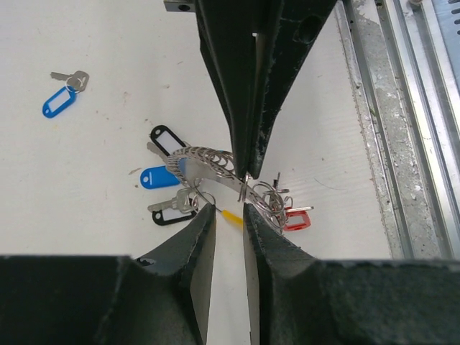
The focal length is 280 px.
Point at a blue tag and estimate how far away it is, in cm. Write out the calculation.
Location: (65, 97)
Edges: (43, 113), (75, 89)
Apparent span = √((75 - 43)² + (113 - 89)²) = 40 px
Actual span ≈ 4.9 cm
Depth = focal length · actual span / apparent span = 280 · 4.9 / 40 = 34.3 cm
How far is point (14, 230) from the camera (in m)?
0.32
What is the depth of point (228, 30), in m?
0.09
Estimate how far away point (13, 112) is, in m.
0.34
